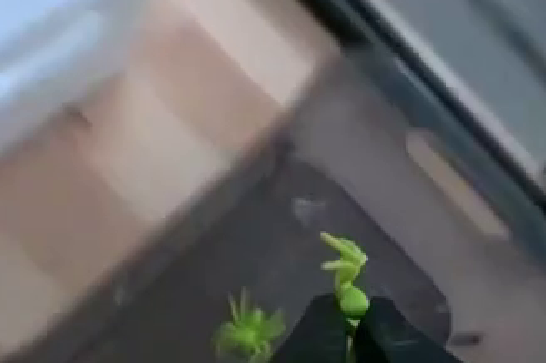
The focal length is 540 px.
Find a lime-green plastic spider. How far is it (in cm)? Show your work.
Pixel: (243, 338)
Edges: (228, 321), (275, 338)
Span in the image = √((275 - 228)² + (338 - 321)²) = 50 px
Actual span ≈ 2.2 cm
Distance from the camera = focal length · actual span / span in the image = 540 · 2.2 / 50 = 23.8 cm
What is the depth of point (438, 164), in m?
0.287
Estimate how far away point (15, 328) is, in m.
0.210
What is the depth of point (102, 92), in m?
0.242
